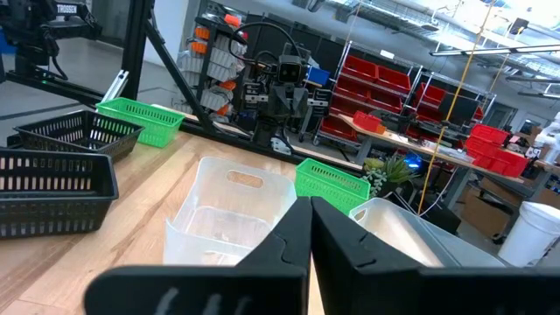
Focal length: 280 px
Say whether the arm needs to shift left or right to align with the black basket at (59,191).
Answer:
Left
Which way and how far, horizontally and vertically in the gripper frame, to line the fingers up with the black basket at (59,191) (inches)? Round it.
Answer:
11 inches left and 4 inches down
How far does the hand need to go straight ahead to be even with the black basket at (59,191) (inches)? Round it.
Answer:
9 inches
